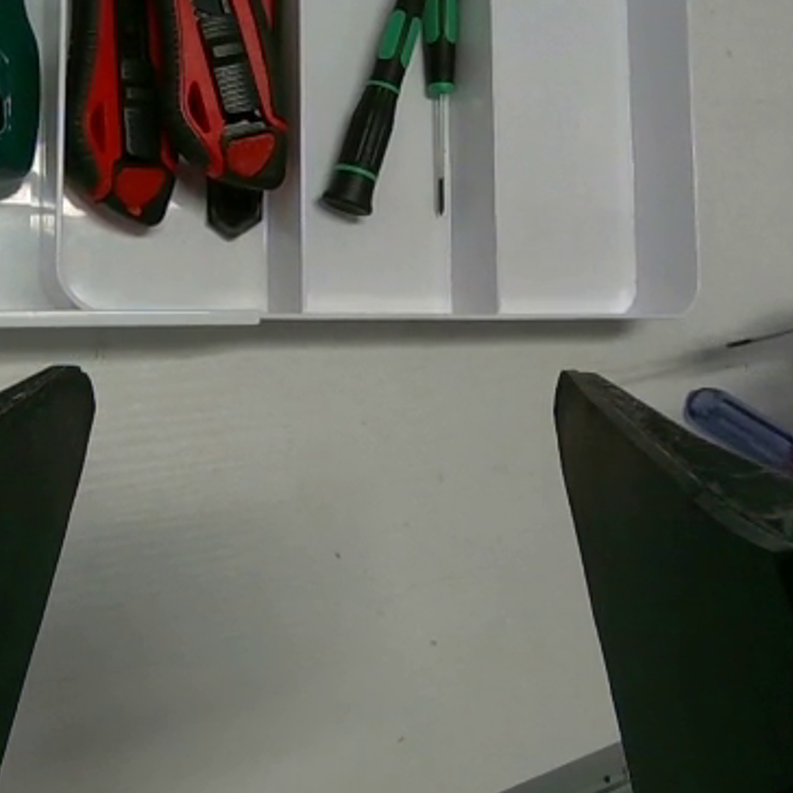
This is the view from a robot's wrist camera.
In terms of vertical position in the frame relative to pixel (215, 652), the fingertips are further up.
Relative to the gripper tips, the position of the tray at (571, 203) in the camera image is higher.
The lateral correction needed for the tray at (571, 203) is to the right.
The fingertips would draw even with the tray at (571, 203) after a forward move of 192 mm.
